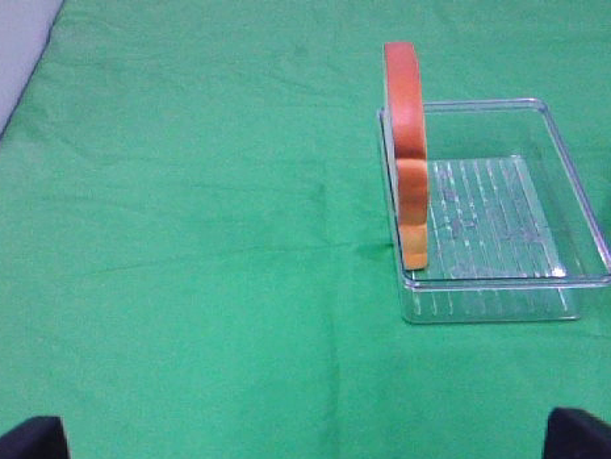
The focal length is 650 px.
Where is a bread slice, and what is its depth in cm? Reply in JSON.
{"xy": [404, 91], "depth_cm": 39.9}
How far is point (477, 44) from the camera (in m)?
0.67
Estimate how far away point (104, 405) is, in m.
0.41
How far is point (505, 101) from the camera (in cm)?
52.5
